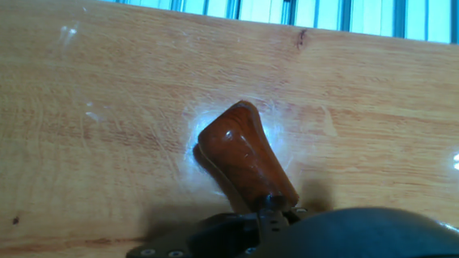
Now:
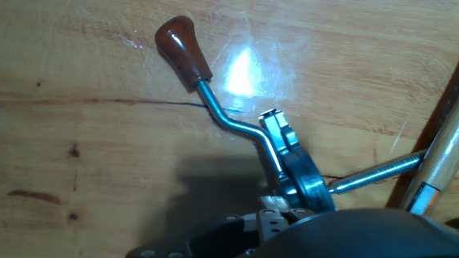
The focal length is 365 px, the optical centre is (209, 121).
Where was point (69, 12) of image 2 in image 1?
[65, 108]
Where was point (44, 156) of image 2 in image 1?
out of view
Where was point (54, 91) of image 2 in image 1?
[40, 231]
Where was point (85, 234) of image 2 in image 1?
out of view
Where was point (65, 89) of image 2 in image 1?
[58, 226]
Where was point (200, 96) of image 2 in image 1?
hidden
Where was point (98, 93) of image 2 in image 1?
[109, 230]
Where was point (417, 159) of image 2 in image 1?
out of view
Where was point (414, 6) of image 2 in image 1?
out of view
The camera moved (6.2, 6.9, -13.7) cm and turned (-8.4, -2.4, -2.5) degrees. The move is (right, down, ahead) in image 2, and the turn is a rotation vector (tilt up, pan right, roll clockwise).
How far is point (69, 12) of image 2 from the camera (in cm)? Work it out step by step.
Same point in image 1: (65, 108)
Lens distortion: small
Corrected for the turn = (65, 108) rotated by (8.4, 2.4, 2.5) degrees = (82, 48)
Disparity in y = 48 - 12 = 36 px
Pixels from centre = 48 - 121 = -73 px
Depth = (focal length × move down - pixels from centre × move ahead) / disparity = (365 × 6.9 - (-73) × (-13.7)) / 36 = (2518.5 - 1000.1) / 36 = 1518.4 / 36 = 42.2 cm
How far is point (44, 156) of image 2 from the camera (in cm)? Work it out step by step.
Same point in image 1: out of view, so can't triangulate
Depth ≈ 41.8 cm
